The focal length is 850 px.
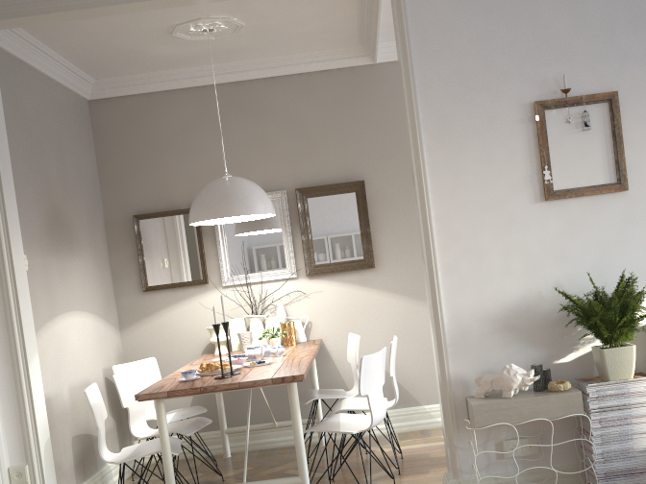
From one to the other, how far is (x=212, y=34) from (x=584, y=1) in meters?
2.35

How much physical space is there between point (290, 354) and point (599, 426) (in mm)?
2121

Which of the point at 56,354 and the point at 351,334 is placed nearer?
the point at 56,354

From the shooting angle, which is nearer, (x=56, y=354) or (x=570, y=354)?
(x=570, y=354)

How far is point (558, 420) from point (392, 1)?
2.15 meters

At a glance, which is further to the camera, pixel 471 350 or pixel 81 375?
pixel 81 375

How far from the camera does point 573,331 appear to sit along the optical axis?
401 centimetres

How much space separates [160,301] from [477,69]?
10.4ft

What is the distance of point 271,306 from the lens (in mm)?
6209

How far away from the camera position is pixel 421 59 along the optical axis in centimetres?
408

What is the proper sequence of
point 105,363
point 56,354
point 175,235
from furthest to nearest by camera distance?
point 175,235, point 105,363, point 56,354

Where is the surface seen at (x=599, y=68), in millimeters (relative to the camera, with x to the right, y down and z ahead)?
(1301, -814, 4038)

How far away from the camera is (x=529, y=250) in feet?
13.2

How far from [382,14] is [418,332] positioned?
2.22 meters

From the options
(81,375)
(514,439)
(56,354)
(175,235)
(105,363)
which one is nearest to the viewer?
(514,439)

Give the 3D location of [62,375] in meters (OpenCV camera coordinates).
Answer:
(-1.52, 0.78, 4.99)

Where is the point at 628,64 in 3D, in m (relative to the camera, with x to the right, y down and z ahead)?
(1.44, -0.83, 4.03)

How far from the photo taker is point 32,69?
525cm

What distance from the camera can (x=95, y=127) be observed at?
6297 mm

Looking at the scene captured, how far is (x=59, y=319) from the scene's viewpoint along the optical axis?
5.07m

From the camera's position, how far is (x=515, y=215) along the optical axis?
4037 millimetres

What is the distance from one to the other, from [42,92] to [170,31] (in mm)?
885

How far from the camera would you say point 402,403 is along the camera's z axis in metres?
6.15
